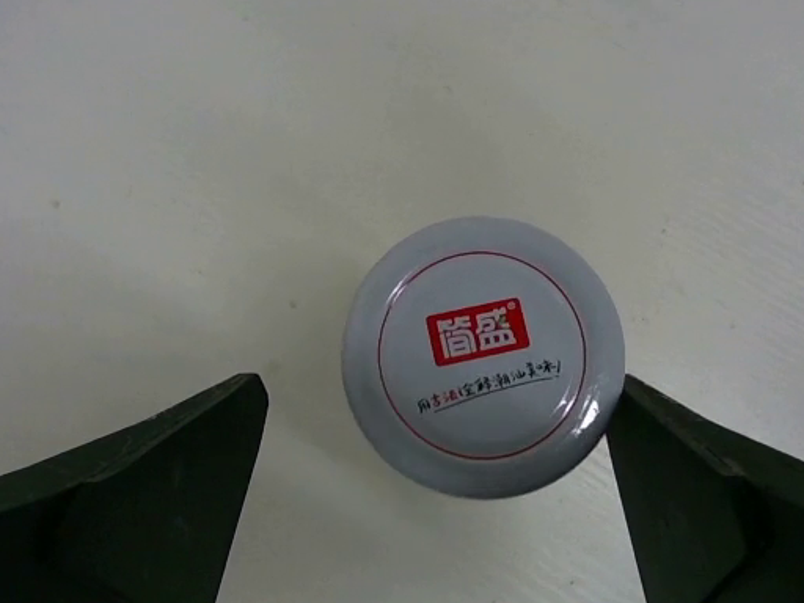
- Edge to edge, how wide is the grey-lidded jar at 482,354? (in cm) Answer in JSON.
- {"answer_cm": 6.1}
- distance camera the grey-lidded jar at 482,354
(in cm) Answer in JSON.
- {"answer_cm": 13.1}
